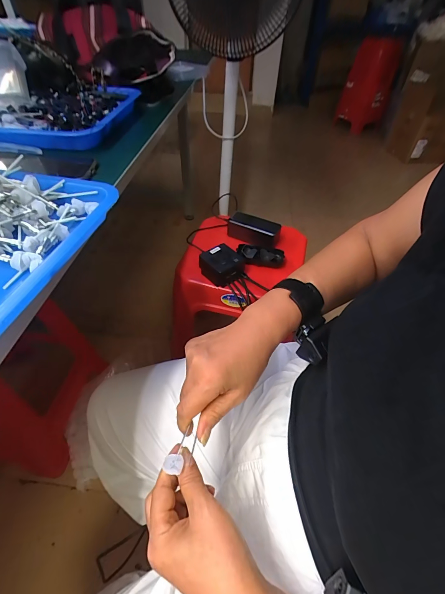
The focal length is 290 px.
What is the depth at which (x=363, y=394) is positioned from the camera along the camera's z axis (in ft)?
0.738

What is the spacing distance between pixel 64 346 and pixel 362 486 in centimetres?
81.9

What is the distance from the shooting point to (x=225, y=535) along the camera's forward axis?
0.746 ft

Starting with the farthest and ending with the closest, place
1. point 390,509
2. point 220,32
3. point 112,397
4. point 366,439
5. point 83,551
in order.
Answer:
point 83,551 → point 220,32 → point 112,397 → point 366,439 → point 390,509

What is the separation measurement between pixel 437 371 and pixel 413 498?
8.2 centimetres

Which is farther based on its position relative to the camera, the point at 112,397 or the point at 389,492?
the point at 112,397

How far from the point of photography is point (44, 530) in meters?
0.719

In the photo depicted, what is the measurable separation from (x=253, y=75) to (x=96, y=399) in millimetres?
2759

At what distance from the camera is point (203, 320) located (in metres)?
0.706

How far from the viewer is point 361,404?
0.223 m

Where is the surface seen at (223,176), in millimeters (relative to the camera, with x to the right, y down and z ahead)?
(2, -411, 1000)

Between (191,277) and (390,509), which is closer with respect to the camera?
(390,509)

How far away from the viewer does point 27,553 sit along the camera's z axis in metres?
0.685

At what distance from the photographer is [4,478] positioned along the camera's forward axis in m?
0.781

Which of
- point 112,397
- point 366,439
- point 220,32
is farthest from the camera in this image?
point 220,32

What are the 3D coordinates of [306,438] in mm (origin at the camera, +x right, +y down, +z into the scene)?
(85, 143, 296)

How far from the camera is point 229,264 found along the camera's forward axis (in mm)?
618

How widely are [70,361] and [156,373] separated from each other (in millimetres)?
485

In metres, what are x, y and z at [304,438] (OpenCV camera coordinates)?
(0.084, 0.144, 0.298)

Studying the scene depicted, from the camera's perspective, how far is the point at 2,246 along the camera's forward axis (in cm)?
29.7

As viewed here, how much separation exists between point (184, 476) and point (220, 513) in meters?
0.047

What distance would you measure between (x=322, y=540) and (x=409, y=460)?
0.129m
